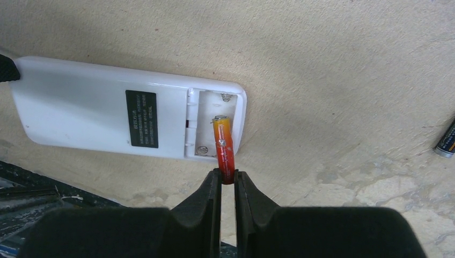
Query: Going to the reddish-orange battery at (221, 124) after the dark battery at (444, 149), would the gripper head left or right?
Result: left
Query: Moving the dark battery at (444, 149) the greatest distance sideways to touch a side border, which border, right or left, would it touch?
Result: left
